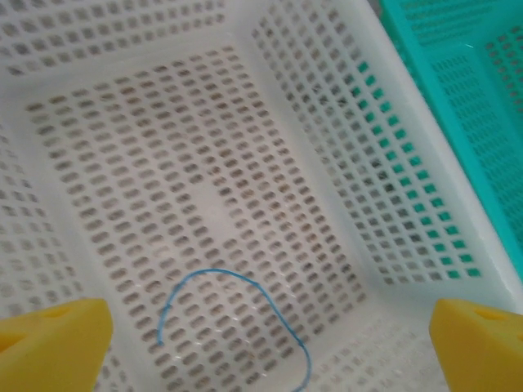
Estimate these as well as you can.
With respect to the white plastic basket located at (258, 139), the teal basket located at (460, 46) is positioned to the right in the frame.
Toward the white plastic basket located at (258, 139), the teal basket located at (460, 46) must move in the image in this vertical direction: down.
